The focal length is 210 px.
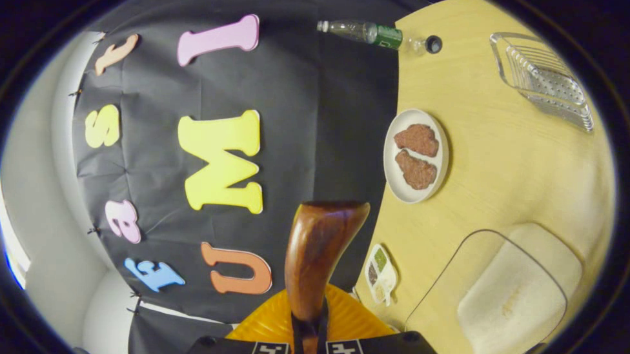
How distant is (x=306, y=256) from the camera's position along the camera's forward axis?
80 mm

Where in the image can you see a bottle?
(372,31)

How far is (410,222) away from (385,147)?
219 millimetres

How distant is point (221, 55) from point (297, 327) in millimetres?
722

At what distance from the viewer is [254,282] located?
718 millimetres

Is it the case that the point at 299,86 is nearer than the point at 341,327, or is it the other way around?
the point at 341,327

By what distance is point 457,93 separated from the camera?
28.0cm

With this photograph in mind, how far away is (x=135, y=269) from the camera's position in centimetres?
65.9

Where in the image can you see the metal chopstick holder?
[543, 81]

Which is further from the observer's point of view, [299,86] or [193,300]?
[193,300]

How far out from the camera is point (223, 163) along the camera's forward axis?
62.5cm

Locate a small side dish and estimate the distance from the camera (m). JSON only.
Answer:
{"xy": [380, 273], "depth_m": 0.518}

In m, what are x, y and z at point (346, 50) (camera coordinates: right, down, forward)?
(0.101, -0.440, 0.511)

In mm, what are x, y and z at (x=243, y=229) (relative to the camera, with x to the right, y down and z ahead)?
(-259, 211, 684)

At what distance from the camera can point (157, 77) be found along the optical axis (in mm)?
489

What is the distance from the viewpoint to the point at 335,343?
5.6 cm

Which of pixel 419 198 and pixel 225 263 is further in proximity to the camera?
pixel 225 263

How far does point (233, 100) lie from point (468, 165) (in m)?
0.62

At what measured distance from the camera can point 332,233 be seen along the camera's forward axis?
79 millimetres

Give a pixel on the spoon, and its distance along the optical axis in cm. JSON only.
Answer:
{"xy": [317, 255], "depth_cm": 8.1}

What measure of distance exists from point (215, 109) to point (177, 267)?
2.513 feet
